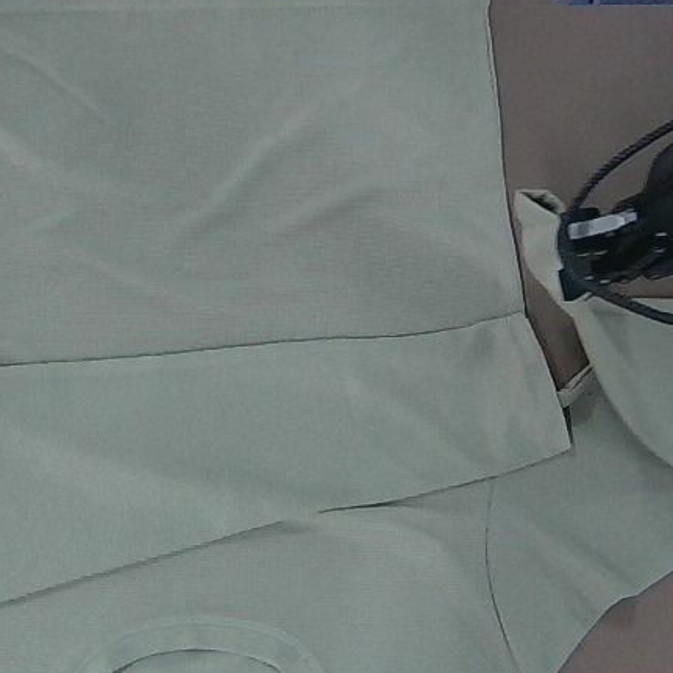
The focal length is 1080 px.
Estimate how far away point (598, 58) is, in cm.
99.5
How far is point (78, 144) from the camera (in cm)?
92.5
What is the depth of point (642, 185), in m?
0.93
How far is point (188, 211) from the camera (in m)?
0.90
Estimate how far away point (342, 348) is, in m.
0.85
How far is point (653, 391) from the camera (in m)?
0.84
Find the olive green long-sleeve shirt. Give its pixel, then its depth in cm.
(233, 453), 81.5 cm
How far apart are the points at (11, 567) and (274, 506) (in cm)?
19.3
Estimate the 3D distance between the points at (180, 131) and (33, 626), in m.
0.42
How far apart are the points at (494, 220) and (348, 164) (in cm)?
13.5
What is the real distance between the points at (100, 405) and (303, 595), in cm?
21.1
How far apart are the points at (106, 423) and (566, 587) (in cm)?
36.2
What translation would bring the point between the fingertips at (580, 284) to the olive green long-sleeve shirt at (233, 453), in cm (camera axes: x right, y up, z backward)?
-24.1, -12.8, -9.9
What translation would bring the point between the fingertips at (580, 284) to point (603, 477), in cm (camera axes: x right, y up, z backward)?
4.0, -14.7, -10.6
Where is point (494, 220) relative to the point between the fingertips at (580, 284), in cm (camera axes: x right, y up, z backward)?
-3.2, 5.2, -19.0
